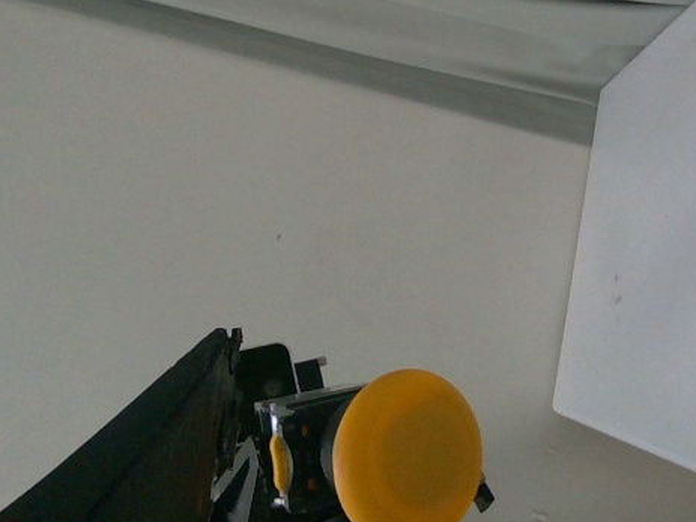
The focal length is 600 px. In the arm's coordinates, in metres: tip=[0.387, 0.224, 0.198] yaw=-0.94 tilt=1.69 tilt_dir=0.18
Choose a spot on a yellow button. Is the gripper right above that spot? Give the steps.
Yellow button: pixel (408, 452)
Spot straight below the gripper: right of the image
Gap right in the image ≈ -0.033 m
Gap up in the image ≈ 0.024 m
Image right, in the arm's axes = (cos(yaw), sin(yaw)) = (cos(-0.94), sin(-0.94)) = (0.590, -0.808)
Image up, in the arm's axes = (-sin(yaw), cos(yaw)) = (0.808, 0.590)
Move = gap right × image right + gap up × image up = -0.033 × (0.590, -0.808) + 0.024 × (0.808, 0.590) = (0.000, 0.041) m
Goal = tip + move = (0.387, 0.224) + (0.000, 0.041) = (0.387, 0.265) m
Length of the move = √(0.000² + 0.041²) = 0.041 m
Lined up (within 0.02 m)? 0.041 ≥ 0.02, so no
